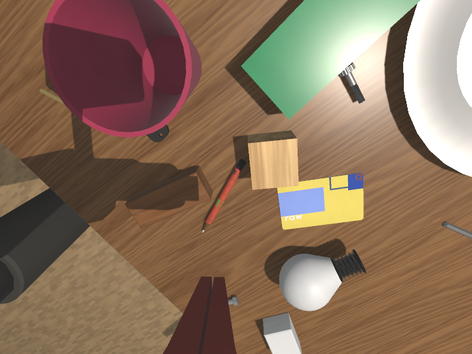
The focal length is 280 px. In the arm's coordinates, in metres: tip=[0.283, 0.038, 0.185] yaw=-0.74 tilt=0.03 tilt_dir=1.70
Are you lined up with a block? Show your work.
Block: pixel (273, 160)
Spot straight below the gripper: (232, 161)
Offset right in the picture ≈ 0.037 m
Offset up in the picture ≈ 0.012 m
Picture right, in the arm's axes = (cos(yaw), sin(yaw)) = (cos(-0.74), sin(-0.74)) = (0.738, -0.674)
Picture up, in the arm's axes = (-sin(yaw), cos(yaw)) = (0.674, 0.738)
Move = offset right × picture right + offset up × picture up = 0.037 × (0.738, -0.674) + 0.012 × (0.674, 0.738) = (0.035, -0.016) m
Goal = tip + move = (0.283, 0.038) + (0.035, -0.016) = (0.318, 0.022) m
Distance to move = √(0.035² + (-0.016)²) = 0.038 m
Lined up (within 0.02 m)? 0.038 ≥ 0.02, so no
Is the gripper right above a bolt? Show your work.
Bolt: pixel (353, 82)
Spot straight below the gripper: (232, 161)
Offset right in the picture ≈ 0.103 m
Offset up in the picture ≈ 0.076 m
Picture right, in the arm's axes = (cos(yaw), sin(yaw)) = (cos(-0.74), sin(-0.74)) = (0.738, -0.674)
Picture up, in the arm's axes = (-sin(yaw), cos(yaw)) = (0.674, 0.738)
Move = offset right × picture right + offset up × picture up = 0.103 × (0.738, -0.674) + 0.076 × (0.674, 0.738) = (0.127, -0.013) m
Goal = tip + move = (0.283, 0.038) + (0.127, -0.013) = (0.410, 0.025) m
Distance to move = √(0.127² + (-0.013)²) = 0.128 m
Lined up (within 0.02 m)? 0.128 ≥ 0.02, so no
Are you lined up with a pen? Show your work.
Pen: pixel (224, 193)
Spot straight below the gripper: (232, 161)
Offset right in the picture ≈ -0.008 m
Offset up in the picture ≈ -0.031 m
Picture right, in the arm's axes = (cos(yaw), sin(yaw)) = (cos(-0.74), sin(-0.74)) = (0.738, -0.674)
Picture up, in the arm's axes = (-sin(yaw), cos(yaw)) = (0.674, 0.738)
Move = offset right × picture right + offset up × picture up = -0.008 × (0.738, -0.674) + (-0.031) × (0.674, 0.738) = (-0.027, -0.017) m
Goal = tip + move = (0.283, 0.038) + (-0.027, -0.017) = (0.256, 0.021) m
Distance to move = √((-0.027)² + (-0.017)²) = 0.032 m
Lined up (within 0.02 m)? 0.032 ≥ 0.02, so no
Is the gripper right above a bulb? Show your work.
Bulb: pixel (316, 278)
Spot straight below the gripper: (232, 161)
Offset right in the picture ≈ 0.083 m
Offset up in the picture ≈ -0.101 m
Picture right, in the arm's axes = (cos(yaw), sin(yaw)) = (cos(-0.74), sin(-0.74)) = (0.738, -0.674)
Picture up, in the arm's axes = (-sin(yaw), cos(yaw)) = (0.674, 0.738)
Move = offset right × picture right + offset up × picture up = 0.083 × (0.738, -0.674) + (-0.101) × (0.674, 0.738) = (-0.007, -0.130) m
Goal = tip + move = (0.283, 0.038) + (-0.007, -0.130) = (0.276, -0.092) m
Distance to move = √((-0.007)² + (-0.130)²) = 0.130 m
Lined up (within 0.02 m)? 0.130 ≥ 0.02, so no
